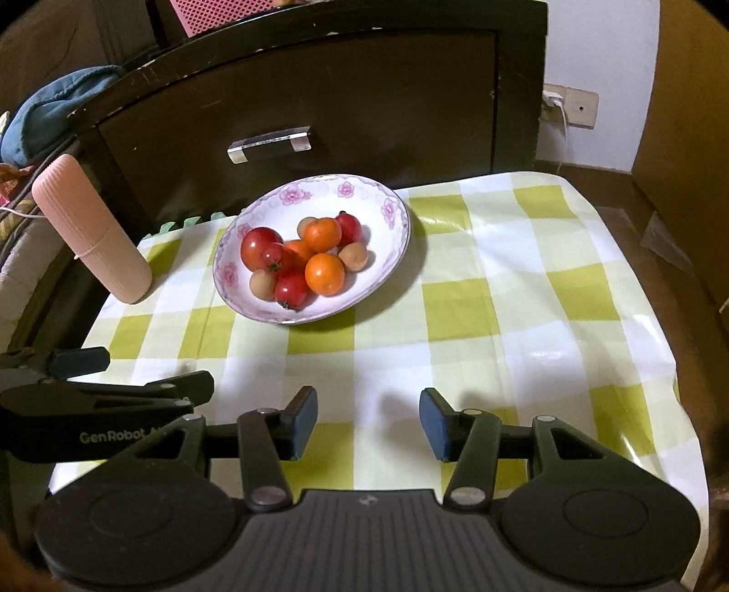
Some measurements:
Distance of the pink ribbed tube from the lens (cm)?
Relative to the camera, the pink ribbed tube sits at a depth of 24.5 cm.
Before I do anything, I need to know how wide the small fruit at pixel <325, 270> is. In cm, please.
The small fruit at pixel <325, 270> is roughly 3.3 cm across.
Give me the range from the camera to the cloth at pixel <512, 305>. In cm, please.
The distance from the camera to the cloth at pixel <512, 305> is 25.8 cm.
